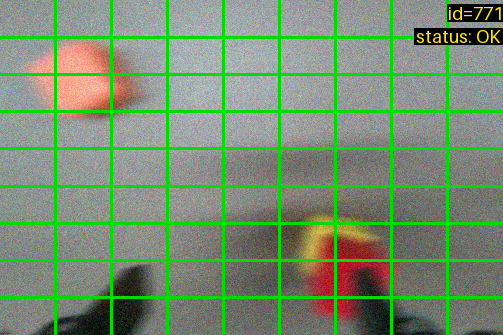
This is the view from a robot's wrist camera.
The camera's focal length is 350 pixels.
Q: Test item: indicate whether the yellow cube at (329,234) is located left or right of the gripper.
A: right
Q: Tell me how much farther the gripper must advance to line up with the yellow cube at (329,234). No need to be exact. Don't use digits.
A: sixteen centimetres
